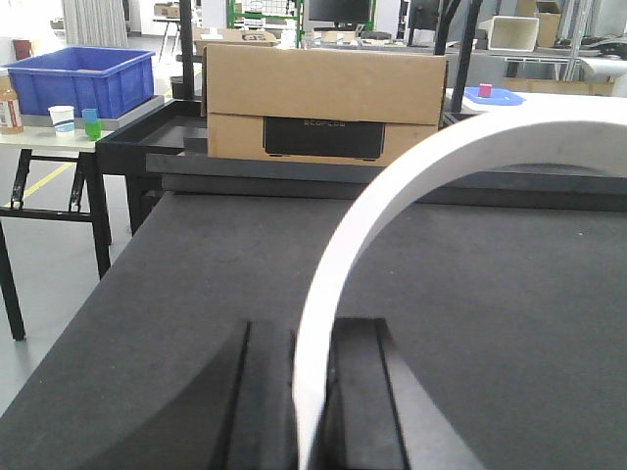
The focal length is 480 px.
Query: What's the front-to-back distance from the cardboard box near (323, 103) to the blue bin near (83, 77), relative to the camera? Answer in mm. Format: JSON
Result: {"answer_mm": 510}
Query: The point at (430, 273): less than 1300 mm from camera? Format: JSON
Result: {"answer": true}
Query: What distance is the white PVC pipe near (461, 147) from the camera at? Answer in mm. Format: JSON
Result: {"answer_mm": 115}
Query: Work out how far the point at (559, 329) is from the camera's viewpoint. Answer in mm. Format: JSON
Result: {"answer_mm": 628}
Query: Would you say the point at (412, 282) sits under 1000 mm away from the camera? Format: JSON
Result: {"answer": true}
